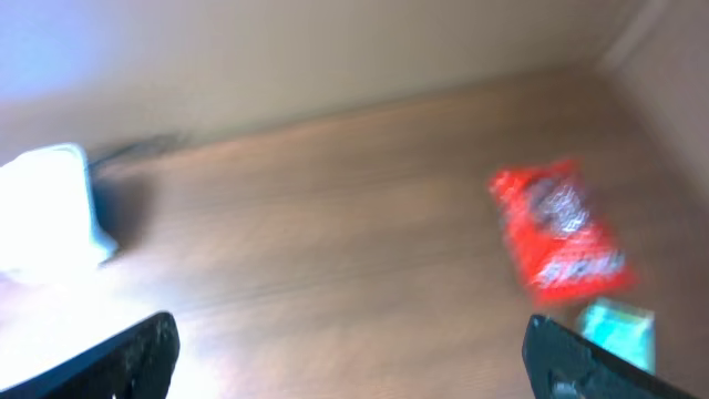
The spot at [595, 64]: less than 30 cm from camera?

nope

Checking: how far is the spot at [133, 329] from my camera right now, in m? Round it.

0.08 m

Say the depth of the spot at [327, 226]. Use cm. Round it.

45 cm

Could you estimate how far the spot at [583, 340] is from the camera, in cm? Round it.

8 cm

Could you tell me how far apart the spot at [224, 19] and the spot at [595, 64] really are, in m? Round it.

0.53 m

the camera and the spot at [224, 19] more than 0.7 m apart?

nope

